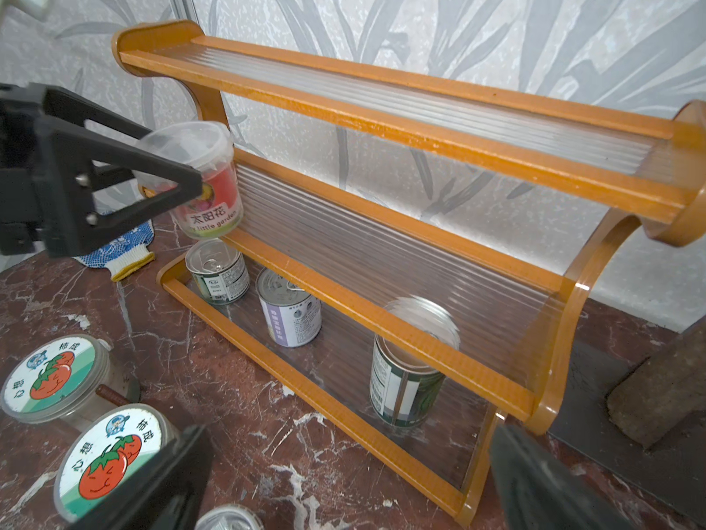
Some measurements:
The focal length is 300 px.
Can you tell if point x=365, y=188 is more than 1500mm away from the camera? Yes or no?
No
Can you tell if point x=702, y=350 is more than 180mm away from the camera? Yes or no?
Yes
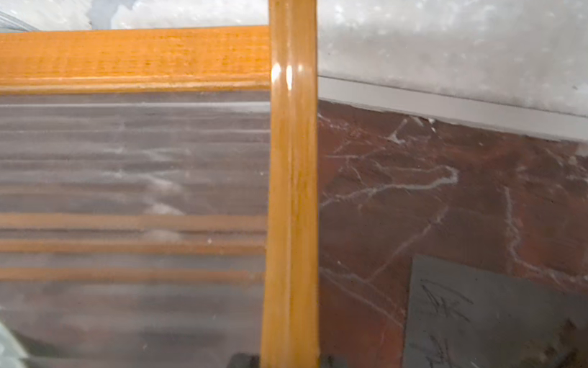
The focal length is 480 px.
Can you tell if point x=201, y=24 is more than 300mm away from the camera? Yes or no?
Yes
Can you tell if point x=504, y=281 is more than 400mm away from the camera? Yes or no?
No
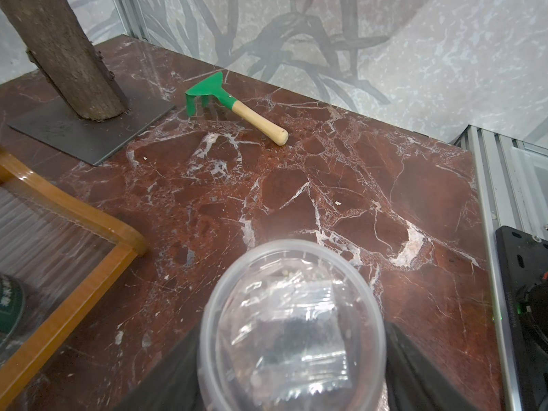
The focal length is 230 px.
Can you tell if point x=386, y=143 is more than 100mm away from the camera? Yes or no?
Yes
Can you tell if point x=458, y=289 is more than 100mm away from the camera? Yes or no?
Yes
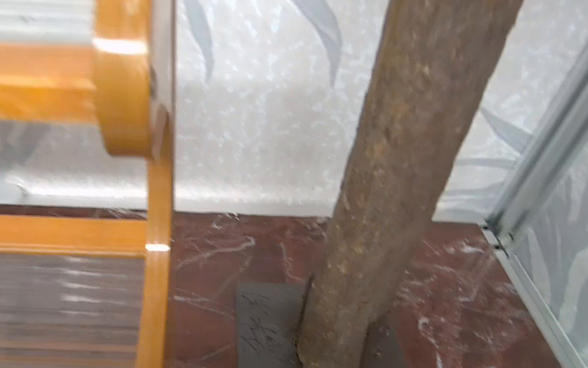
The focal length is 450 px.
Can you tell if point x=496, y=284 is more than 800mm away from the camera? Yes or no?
No
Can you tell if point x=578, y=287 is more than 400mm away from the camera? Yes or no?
Yes
